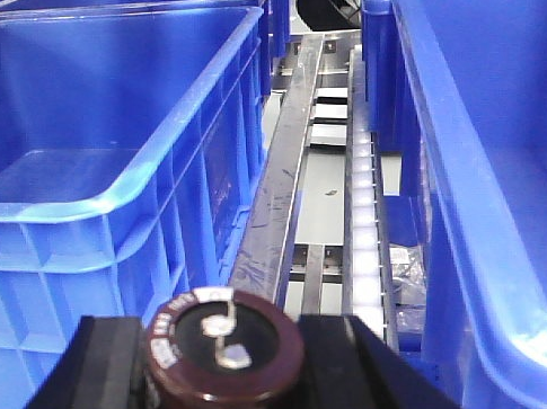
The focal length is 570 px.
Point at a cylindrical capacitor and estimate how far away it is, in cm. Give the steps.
Position in the image: (225, 352)
Edges: (148, 389), (291, 392)
Size in pixels = sqrt((291 - 148)^2 + (392 - 389)^2) = 143 px
True size: about 2.3 cm
Depth = focal length * true size / size in pixels = 570 * 2.3 / 143 = 9.2 cm
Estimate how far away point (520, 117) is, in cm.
53.8
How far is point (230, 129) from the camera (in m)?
0.445
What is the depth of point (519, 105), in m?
0.533
